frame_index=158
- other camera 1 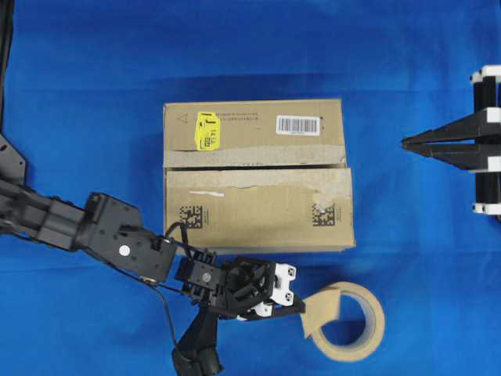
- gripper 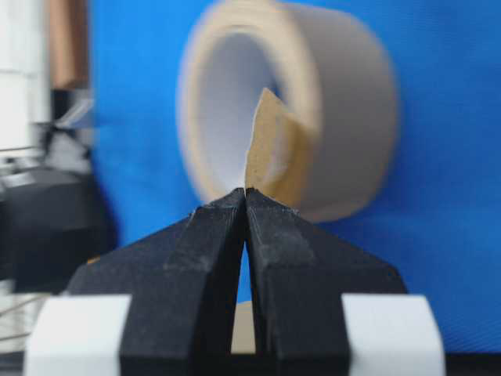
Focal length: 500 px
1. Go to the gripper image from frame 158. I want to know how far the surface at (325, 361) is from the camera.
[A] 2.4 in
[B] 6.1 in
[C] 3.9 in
A
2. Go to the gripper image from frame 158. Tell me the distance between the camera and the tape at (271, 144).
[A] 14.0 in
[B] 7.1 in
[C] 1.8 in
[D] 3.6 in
B
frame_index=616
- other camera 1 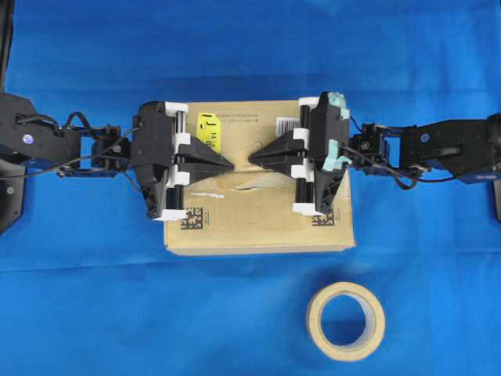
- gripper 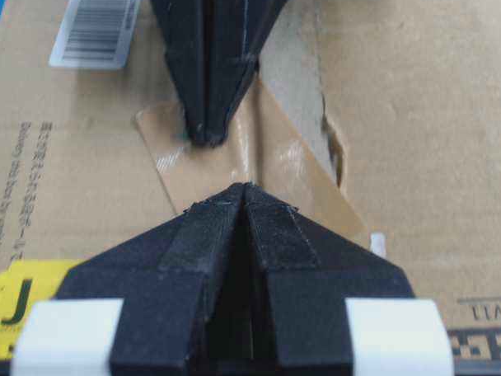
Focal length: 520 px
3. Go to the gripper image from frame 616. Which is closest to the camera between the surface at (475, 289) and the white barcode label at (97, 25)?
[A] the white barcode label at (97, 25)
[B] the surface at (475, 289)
B
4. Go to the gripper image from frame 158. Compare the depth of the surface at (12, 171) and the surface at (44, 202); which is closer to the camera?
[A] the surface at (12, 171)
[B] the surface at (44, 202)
B
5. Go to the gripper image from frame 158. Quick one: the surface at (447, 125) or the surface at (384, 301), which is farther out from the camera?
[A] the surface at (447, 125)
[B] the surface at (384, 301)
A
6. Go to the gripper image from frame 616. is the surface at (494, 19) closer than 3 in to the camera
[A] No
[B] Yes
A
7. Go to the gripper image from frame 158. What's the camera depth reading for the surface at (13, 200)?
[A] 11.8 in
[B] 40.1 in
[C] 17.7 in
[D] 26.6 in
C
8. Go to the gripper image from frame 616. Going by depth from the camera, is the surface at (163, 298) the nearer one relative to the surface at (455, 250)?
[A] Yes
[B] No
A
